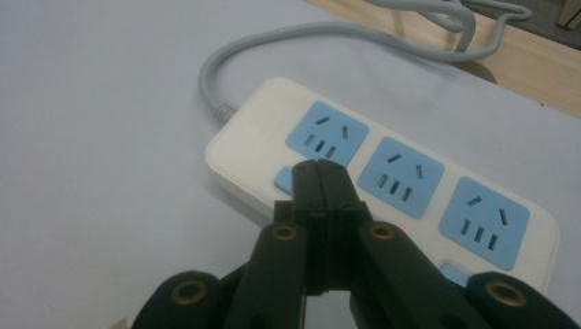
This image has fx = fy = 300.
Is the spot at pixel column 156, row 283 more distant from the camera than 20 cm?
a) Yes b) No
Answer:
b
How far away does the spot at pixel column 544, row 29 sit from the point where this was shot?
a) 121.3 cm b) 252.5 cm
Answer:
a
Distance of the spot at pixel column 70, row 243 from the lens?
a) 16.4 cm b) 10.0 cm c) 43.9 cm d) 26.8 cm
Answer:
a
